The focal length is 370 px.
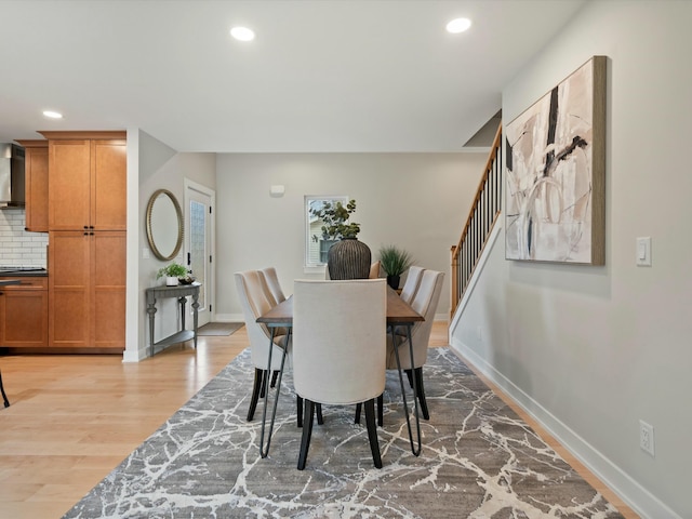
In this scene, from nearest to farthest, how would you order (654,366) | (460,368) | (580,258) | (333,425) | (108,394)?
1. (654,366)
2. (580,258)
3. (333,425)
4. (108,394)
5. (460,368)

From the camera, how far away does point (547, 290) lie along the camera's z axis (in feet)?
7.62

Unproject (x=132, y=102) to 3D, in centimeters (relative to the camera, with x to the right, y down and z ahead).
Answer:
(-185, -136, 321)

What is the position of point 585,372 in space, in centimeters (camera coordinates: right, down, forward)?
(127, 60, 197)

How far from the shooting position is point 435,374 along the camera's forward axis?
3.42 m

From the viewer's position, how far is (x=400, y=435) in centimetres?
228

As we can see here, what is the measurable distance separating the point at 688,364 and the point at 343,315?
135 cm

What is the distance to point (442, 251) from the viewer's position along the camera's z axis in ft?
19.9

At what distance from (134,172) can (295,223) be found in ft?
8.73

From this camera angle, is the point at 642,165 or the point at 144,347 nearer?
the point at 642,165

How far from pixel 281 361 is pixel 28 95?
3.12 meters

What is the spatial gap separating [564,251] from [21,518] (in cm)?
288

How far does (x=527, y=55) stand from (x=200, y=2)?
6.66ft

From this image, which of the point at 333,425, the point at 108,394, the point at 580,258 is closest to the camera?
the point at 580,258

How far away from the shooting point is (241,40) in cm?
228

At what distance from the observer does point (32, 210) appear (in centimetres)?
427

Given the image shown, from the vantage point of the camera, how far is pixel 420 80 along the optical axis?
9.21 ft

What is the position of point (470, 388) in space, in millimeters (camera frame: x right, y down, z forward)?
(1029, 1065, 3057)

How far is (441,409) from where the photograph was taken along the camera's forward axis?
2.67 meters

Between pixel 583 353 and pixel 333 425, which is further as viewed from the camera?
pixel 333 425

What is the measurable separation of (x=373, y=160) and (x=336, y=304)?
15.5 ft

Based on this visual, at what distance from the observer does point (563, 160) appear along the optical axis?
6.73 ft

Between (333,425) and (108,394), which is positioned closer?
(333,425)
